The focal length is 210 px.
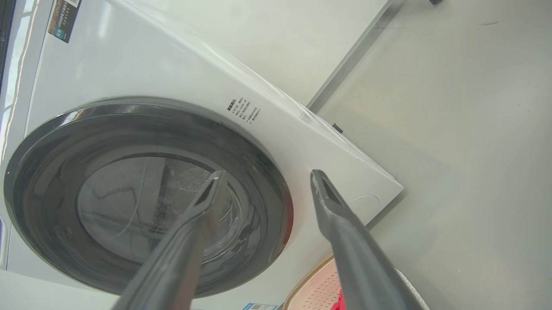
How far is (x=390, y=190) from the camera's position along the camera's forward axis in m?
0.515

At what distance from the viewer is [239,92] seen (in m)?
0.342

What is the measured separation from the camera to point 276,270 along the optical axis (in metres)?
0.580

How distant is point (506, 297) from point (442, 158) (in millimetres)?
305

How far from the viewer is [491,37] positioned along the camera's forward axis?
0.517 metres

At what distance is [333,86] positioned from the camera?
1089 millimetres

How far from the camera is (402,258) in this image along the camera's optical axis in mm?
491

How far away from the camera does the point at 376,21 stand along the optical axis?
0.893 m

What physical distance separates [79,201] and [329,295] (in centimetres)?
57.1

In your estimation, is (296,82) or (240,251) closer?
(240,251)

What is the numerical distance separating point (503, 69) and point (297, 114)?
51.1cm

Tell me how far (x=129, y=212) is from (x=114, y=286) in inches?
7.49

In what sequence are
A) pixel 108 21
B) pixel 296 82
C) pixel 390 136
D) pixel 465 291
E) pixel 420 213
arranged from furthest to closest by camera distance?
pixel 296 82 → pixel 390 136 → pixel 420 213 → pixel 465 291 → pixel 108 21

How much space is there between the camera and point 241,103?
351 millimetres

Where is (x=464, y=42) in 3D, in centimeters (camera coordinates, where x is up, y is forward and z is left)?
(36.6, 57.9, -53.6)

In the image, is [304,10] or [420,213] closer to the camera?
[420,213]

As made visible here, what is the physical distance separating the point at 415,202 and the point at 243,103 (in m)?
0.473

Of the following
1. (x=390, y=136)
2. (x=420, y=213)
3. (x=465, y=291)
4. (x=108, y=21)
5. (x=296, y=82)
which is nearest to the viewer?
(x=108, y=21)

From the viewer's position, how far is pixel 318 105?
112.7cm

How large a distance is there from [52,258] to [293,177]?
51.5cm

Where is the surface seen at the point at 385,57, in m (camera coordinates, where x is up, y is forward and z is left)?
(0.472, 0.866, -0.450)

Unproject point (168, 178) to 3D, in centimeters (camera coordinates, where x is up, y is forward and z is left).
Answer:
(-1.5, 42.9, 21.9)

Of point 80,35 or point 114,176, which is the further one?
point 114,176
